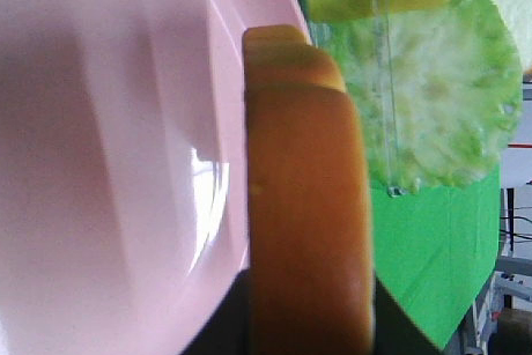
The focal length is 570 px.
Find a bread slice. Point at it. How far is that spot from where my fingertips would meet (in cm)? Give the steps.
Where the fingertips would meet: pixel (301, 309), depth ≈ 12.1 cm
Bread slice: pixel (308, 184), depth ≈ 8.1 cm
Forward = object depth − fingertip depth = 8.1 − 12.1 = -4.0 cm
Right of the fingertips ≈ 0.1 cm
Down from the fingertips ≈ -2.8 cm
Total distance = √(forward² + right² + down²) = √((-4.0)² + 0.1² + (-2.8)²) = 4.9 cm
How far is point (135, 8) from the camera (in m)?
0.199
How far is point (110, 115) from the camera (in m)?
0.193
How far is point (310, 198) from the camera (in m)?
0.081
